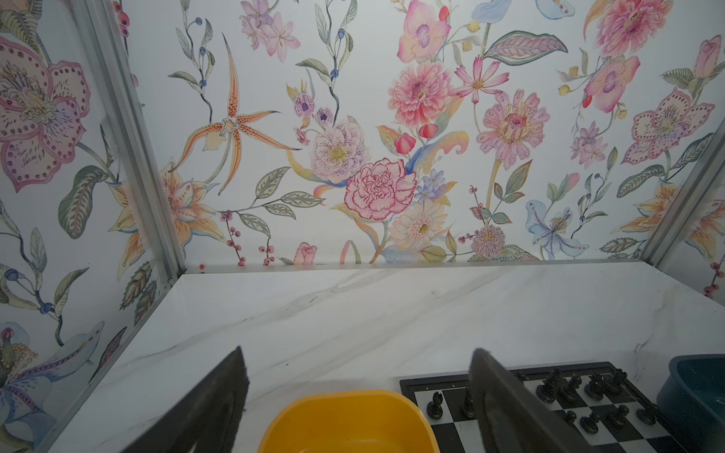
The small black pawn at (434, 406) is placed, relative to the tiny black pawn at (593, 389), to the left in this shot.
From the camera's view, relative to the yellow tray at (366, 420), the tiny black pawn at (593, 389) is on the right.
